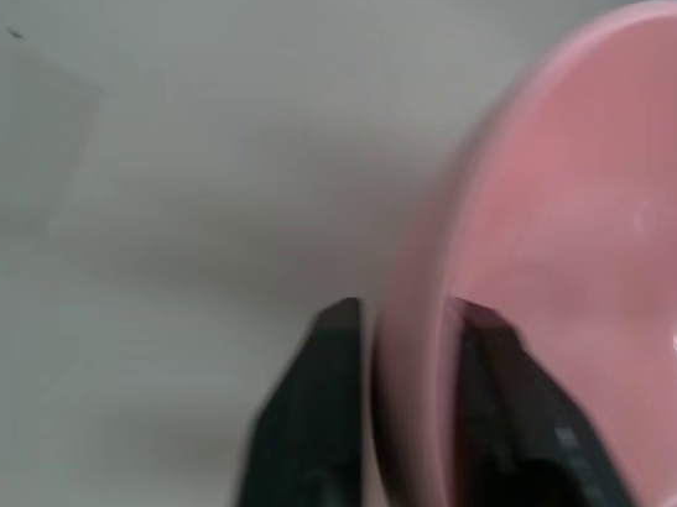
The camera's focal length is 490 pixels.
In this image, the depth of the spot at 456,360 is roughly 6.9 centimeters.
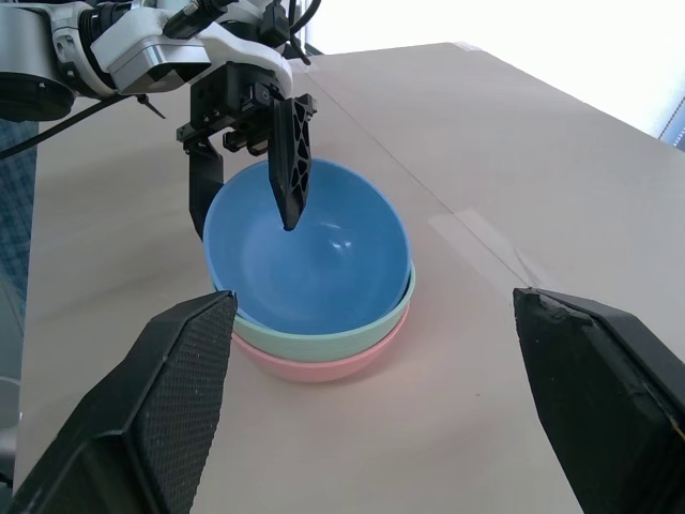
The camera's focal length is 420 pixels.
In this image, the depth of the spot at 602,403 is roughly 6.7 centimeters.
